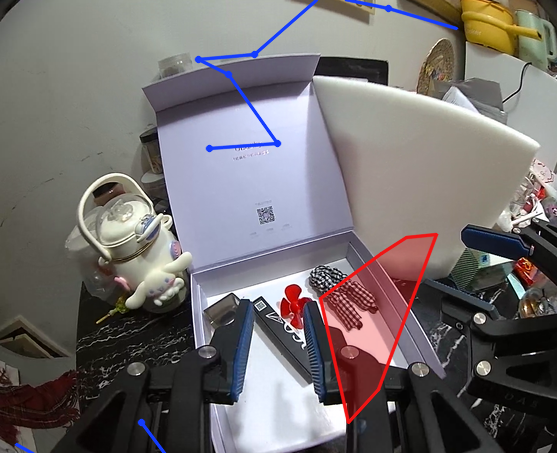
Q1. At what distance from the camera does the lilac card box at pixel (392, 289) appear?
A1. 0.240 metres

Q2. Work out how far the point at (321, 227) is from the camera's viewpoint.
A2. 0.303 metres

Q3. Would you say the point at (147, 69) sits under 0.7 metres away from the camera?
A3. yes

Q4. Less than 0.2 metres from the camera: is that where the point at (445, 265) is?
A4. no

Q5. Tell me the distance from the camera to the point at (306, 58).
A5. 0.250 metres

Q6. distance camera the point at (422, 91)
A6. 0.430 metres

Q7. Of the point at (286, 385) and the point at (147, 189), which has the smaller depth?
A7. the point at (286, 385)

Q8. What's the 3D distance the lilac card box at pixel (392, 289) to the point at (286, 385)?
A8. 0.161 metres

